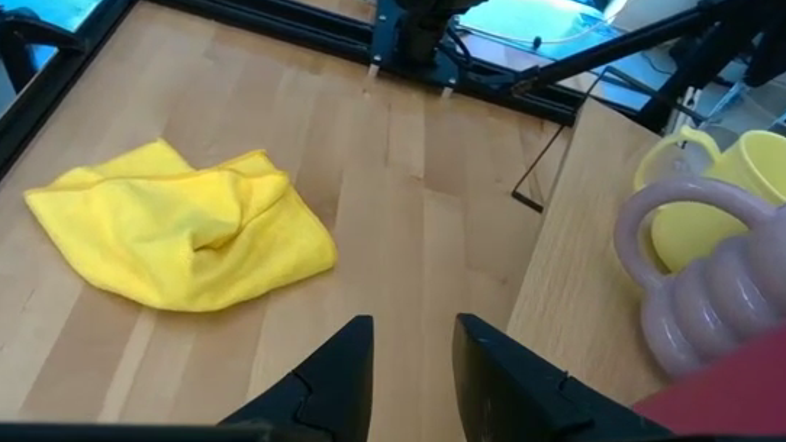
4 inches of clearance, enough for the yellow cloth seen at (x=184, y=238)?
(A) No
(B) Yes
A
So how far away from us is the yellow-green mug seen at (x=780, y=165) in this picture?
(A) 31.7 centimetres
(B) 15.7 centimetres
A
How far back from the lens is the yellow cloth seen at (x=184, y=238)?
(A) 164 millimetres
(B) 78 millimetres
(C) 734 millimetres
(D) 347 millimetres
D
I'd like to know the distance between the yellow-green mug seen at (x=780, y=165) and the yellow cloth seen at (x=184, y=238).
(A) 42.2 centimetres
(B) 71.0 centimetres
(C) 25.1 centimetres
A
